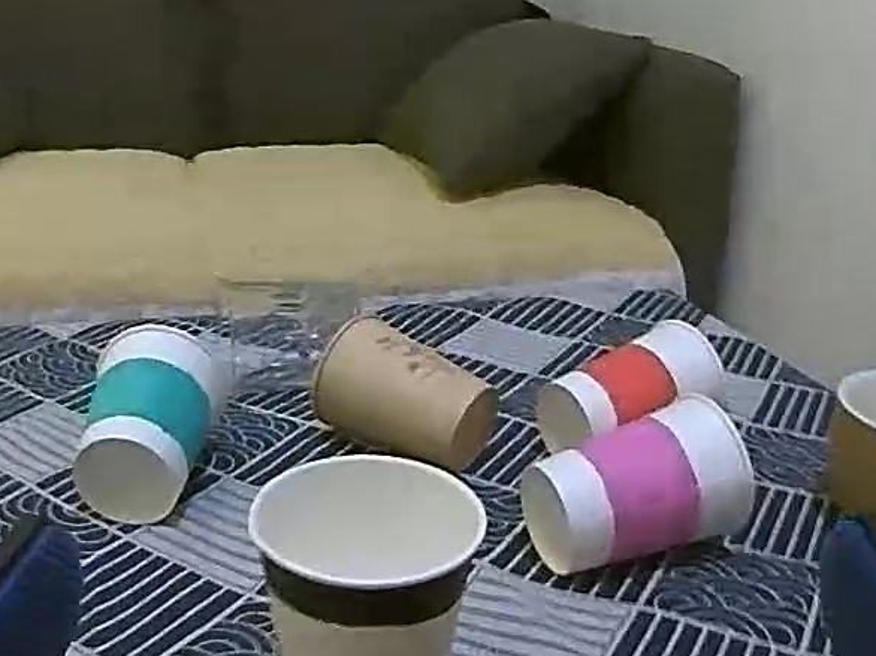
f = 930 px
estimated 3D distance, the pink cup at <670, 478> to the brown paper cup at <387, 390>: 16.2 centimeters.
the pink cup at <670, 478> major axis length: 10.5 centimeters.
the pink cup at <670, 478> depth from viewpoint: 39.7 centimeters.
